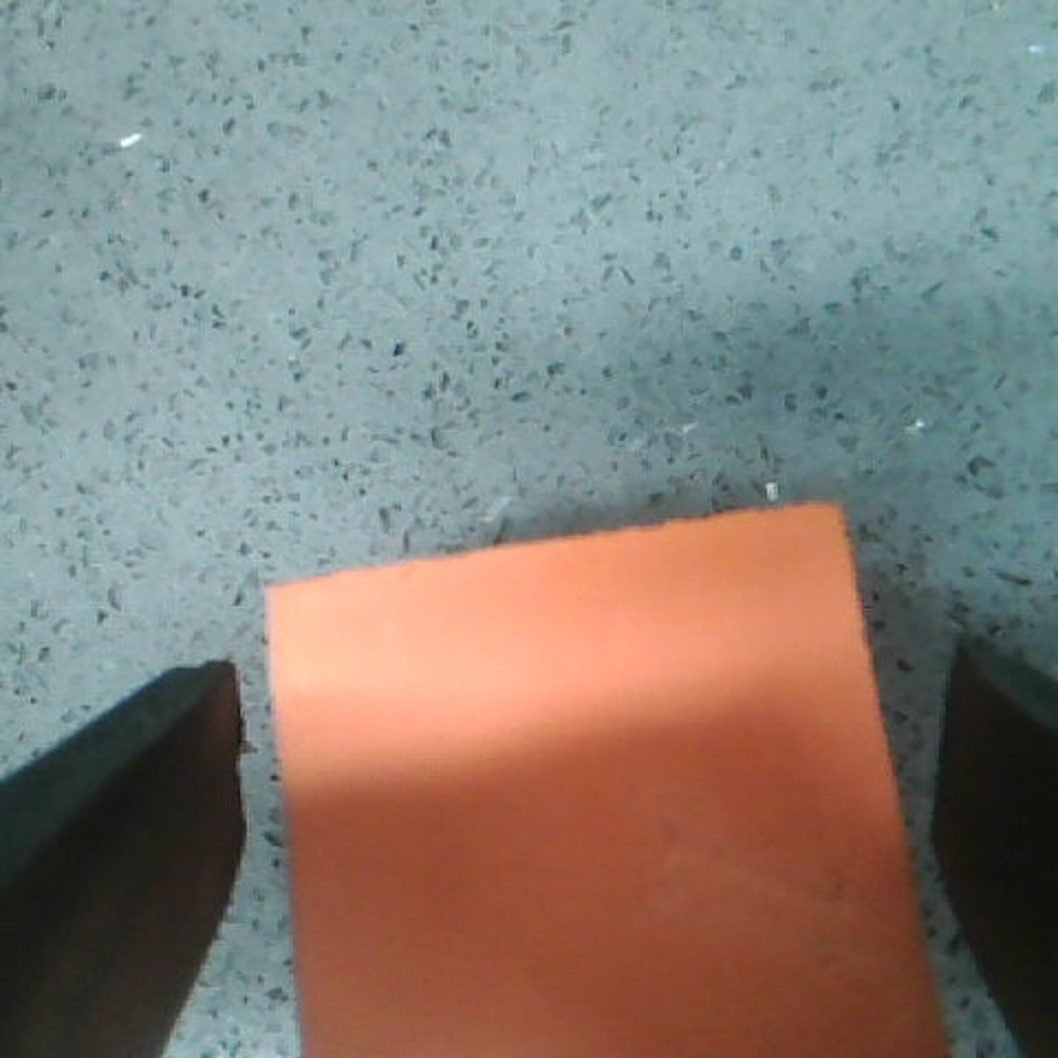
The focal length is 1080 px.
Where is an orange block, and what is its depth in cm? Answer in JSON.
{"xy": [589, 783], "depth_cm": 10.3}
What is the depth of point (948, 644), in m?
0.164
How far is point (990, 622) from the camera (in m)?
0.164
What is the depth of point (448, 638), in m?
0.107
